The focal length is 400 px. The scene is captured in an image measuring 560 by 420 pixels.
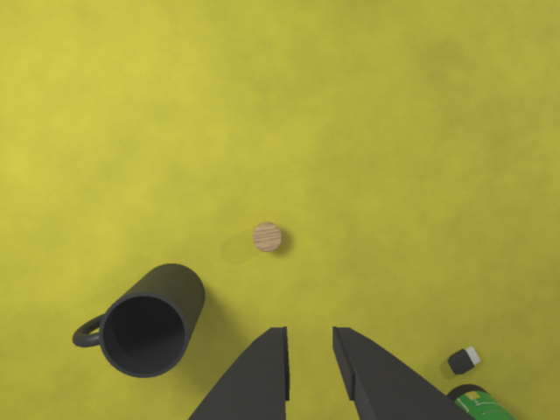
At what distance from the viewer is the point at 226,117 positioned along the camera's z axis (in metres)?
0.39

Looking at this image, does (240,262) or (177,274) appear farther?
(240,262)

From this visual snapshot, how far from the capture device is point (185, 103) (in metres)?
0.39

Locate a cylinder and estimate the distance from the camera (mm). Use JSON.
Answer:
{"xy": [267, 236], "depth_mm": 381}

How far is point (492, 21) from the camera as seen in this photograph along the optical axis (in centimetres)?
40.0

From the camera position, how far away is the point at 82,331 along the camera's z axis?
1.086ft

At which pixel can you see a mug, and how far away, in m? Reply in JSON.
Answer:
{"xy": [148, 322], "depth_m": 0.387}

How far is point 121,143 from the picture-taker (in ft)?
1.27

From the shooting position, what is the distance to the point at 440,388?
16.77 inches

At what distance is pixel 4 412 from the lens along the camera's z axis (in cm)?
39.8

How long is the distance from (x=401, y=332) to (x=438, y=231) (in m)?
0.11

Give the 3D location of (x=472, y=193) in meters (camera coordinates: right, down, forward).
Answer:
(0.196, -0.017, 0.412)

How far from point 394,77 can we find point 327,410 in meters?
0.34

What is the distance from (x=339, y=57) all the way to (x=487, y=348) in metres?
0.34

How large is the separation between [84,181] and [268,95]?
0.19 m

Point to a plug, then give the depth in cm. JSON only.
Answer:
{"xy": [463, 360], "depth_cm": 41.6}

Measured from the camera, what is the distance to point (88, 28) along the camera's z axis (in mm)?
376

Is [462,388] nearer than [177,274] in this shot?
No

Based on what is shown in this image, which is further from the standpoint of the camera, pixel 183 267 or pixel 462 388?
pixel 462 388

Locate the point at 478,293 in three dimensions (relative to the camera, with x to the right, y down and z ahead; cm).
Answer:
(20.6, 8.7, 42.1)
